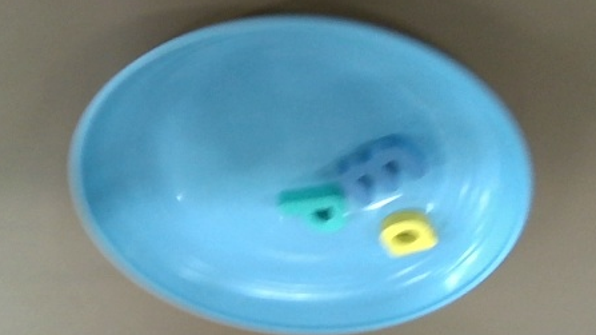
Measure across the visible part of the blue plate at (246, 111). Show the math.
True size: about 18.8 cm
Edge pixels: (70, 174), (530, 174)
Size in the image = 530 - 70 = 460 px
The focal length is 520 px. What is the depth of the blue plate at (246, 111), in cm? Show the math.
Depth = focal length * true size / size in the image = 520 * 18.8 / 460 = 21.3 cm
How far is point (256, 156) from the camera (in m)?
0.236
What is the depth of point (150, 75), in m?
0.197
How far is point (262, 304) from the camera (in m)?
0.296
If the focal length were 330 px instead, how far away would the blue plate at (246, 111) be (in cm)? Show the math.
Depth = focal length * true size / size in the image = 330 * 18.8 / 460 = 13.5 cm
